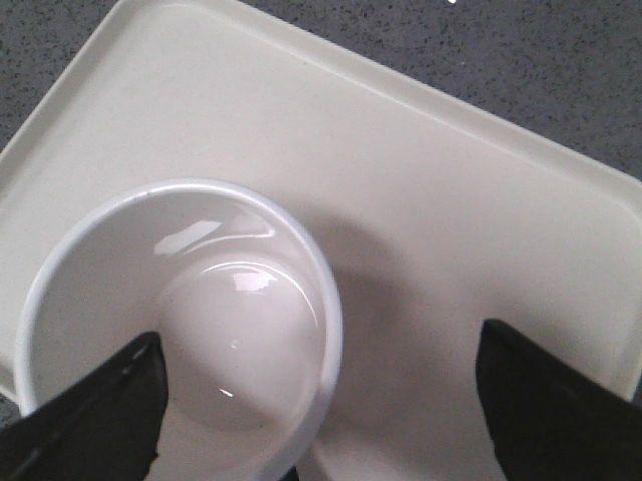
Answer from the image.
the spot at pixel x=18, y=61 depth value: 27.6cm
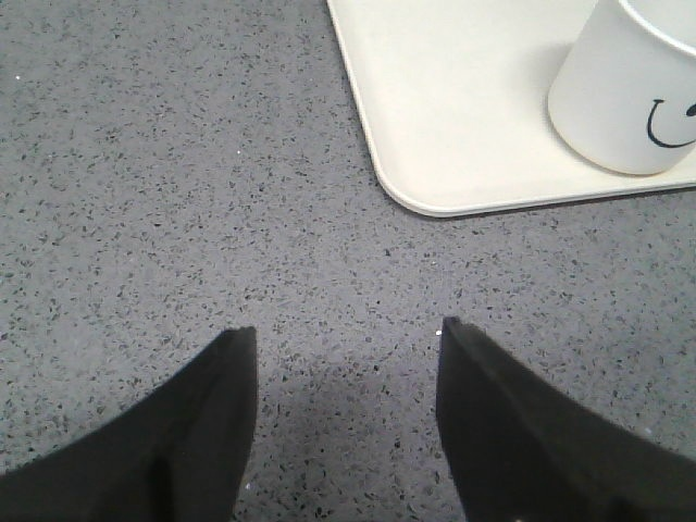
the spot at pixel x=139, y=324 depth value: 23.7cm
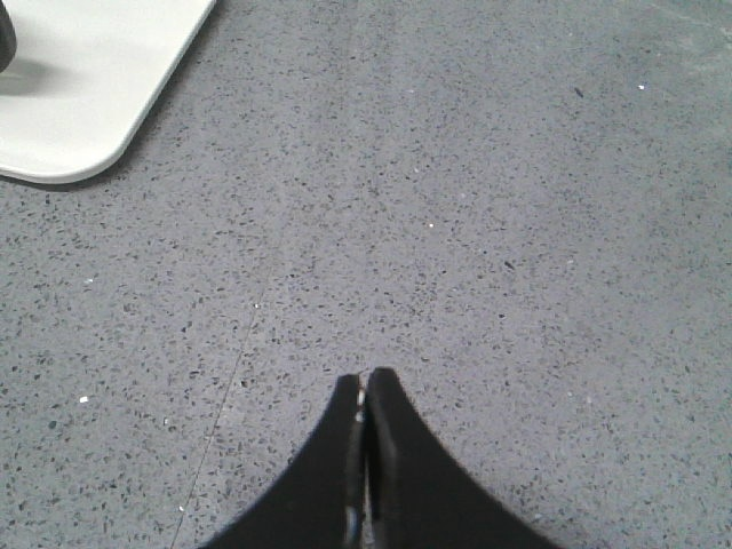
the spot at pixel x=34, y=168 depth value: 29.0cm
